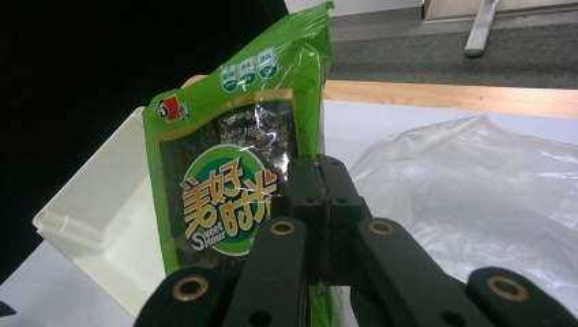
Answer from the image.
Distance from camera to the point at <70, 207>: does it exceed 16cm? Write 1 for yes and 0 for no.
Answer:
1
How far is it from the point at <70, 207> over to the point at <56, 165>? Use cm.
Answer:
About 72.3cm, straight-line.
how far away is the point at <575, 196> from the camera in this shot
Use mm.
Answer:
It's about 177mm away.
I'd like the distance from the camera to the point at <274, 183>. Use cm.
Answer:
12.0cm from the camera.
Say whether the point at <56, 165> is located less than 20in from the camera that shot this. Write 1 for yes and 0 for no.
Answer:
0
